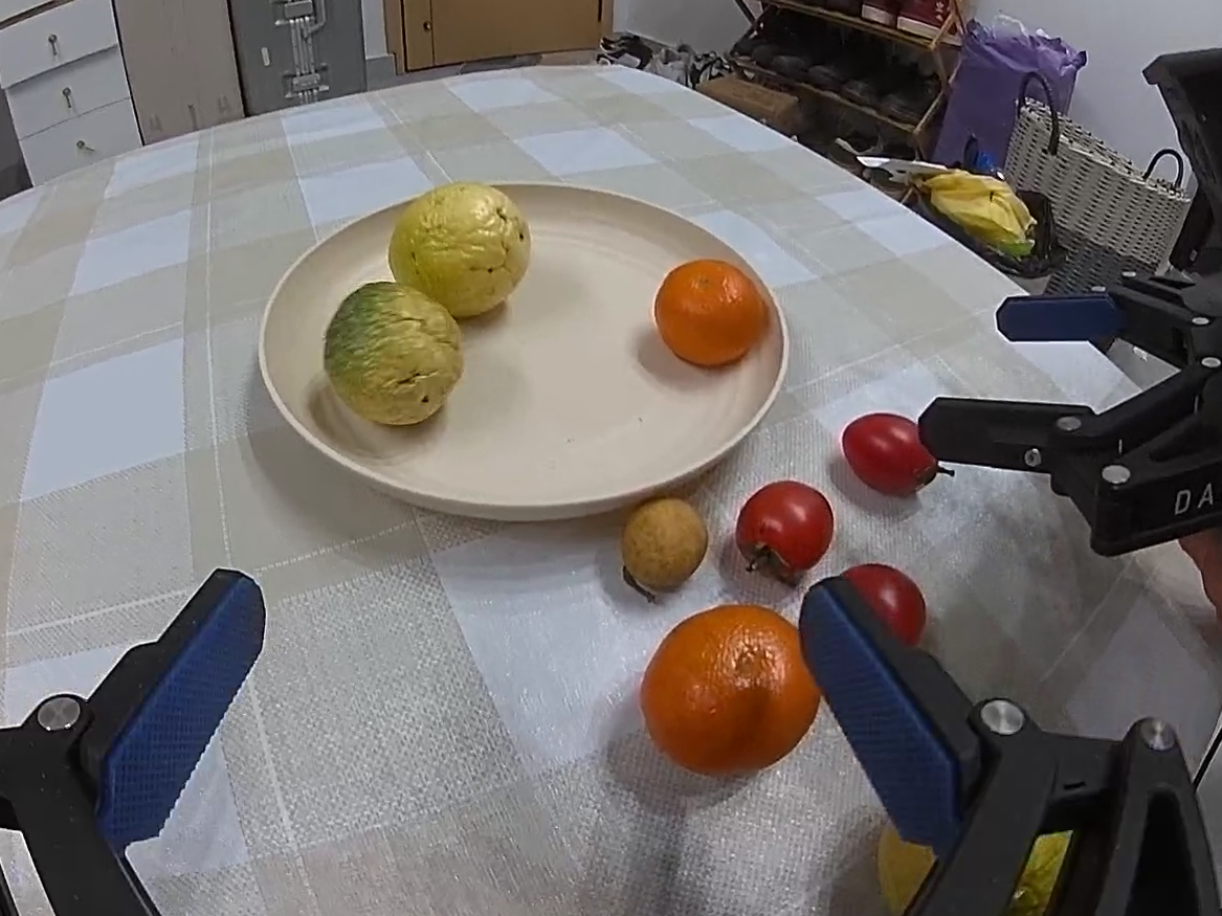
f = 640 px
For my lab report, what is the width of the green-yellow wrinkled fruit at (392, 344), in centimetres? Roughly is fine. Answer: 4 cm
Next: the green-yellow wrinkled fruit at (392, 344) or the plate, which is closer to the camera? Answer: the green-yellow wrinkled fruit
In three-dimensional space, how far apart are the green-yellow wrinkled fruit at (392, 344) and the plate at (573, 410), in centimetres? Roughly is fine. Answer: 7 cm
